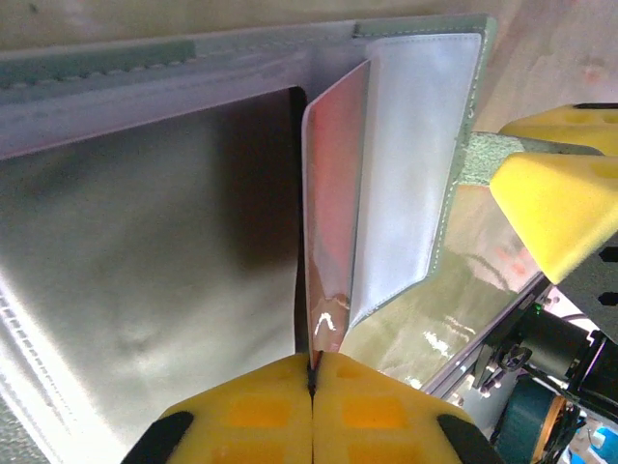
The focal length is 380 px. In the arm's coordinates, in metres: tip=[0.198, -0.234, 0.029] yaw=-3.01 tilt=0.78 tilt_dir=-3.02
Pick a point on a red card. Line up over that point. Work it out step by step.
Red card: at (334, 223)
Where the gripper would land: (262, 310)
Offset right in the image: about 0.019 m
Offset up in the image: about 0.025 m
Image right, in the arm's axes = (cos(yaw), sin(yaw)) = (cos(-3.01), sin(-3.01)) = (-0.991, -0.131)
Image up, in the arm's axes = (-sin(yaw), cos(yaw)) = (0.131, -0.991)
Move = offset right * image right + offset up * image up = 0.019 * (-0.991, -0.131) + 0.025 * (0.131, -0.991) = (-0.016, -0.027) m
Target = tip + move = (0.198, -0.234) + (-0.016, -0.027) = (0.182, -0.261) m
Distance to move = sqrt((-0.016)^2 + (-0.027)^2) = 0.031 m
Lined up to begin with (within 0.02 m)? 0.031 >= 0.02, so no
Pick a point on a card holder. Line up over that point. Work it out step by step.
Card holder: at (117, 64)
Where the gripper would land: (262, 310)
Offset right in the image: about -0.024 m
Offset up in the image: about 0.067 m
Image right, in the arm's axes = (cos(yaw), sin(yaw)) = (cos(-3.01), sin(-3.01)) = (-0.991, -0.131)
Image up, in the arm's axes = (-sin(yaw), cos(yaw)) = (0.131, -0.991)
Move = offset right * image right + offset up * image up = -0.024 * (-0.991, -0.131) + 0.067 * (0.131, -0.991) = (0.033, -0.063) m
Target = tip + move = (0.198, -0.234) + (0.033, -0.063) = (0.231, -0.297) m
Distance to move = sqrt(0.033^2 + (-0.063)^2) = 0.071 m
Lined up to begin with (within 0.02 m)? 0.071 >= 0.02, so no
